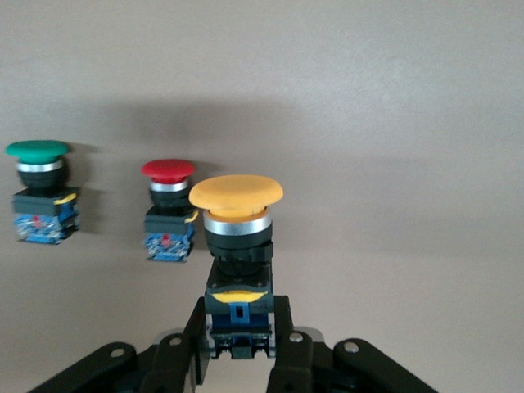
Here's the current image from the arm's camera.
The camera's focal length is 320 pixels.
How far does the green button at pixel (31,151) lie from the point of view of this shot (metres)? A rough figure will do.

0.23 m

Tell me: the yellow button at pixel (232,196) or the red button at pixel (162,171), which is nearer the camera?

The yellow button

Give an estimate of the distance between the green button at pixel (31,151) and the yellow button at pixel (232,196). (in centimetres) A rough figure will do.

19 cm

